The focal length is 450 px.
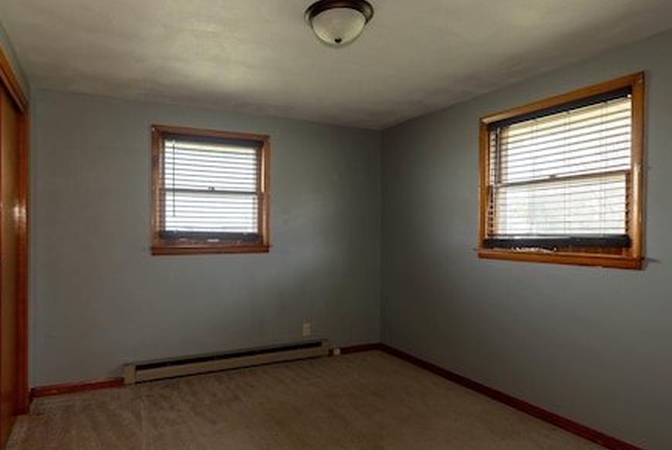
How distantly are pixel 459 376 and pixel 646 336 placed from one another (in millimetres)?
1545

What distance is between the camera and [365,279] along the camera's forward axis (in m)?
4.93

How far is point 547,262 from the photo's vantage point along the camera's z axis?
3292 mm

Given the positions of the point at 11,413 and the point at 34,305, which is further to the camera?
the point at 34,305

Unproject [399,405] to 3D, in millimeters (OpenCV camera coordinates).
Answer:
(461, 1363, 3379)

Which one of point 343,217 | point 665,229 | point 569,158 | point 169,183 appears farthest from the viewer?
point 343,217

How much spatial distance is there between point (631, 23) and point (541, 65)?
2.09 ft

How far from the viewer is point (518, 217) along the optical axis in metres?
3.58

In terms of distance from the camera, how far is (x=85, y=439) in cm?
260

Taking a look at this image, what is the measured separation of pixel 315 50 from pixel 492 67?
4.09ft

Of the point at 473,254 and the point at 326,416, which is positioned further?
the point at 473,254

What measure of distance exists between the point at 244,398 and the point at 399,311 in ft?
6.40

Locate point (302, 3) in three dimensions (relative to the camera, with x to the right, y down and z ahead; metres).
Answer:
(-0.18, -1.09, 2.24)

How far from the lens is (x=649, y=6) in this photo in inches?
95.6

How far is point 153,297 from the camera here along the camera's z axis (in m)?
3.76

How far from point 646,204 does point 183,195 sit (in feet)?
11.1

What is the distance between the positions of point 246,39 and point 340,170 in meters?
2.32

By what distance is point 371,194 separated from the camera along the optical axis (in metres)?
4.98

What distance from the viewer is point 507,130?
12.1 feet

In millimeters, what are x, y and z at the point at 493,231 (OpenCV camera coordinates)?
(1251, 57, 3757)

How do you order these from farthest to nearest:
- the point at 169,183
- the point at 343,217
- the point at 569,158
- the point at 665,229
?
1. the point at 343,217
2. the point at 169,183
3. the point at 569,158
4. the point at 665,229

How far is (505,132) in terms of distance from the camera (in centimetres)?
370

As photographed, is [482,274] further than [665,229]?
Yes
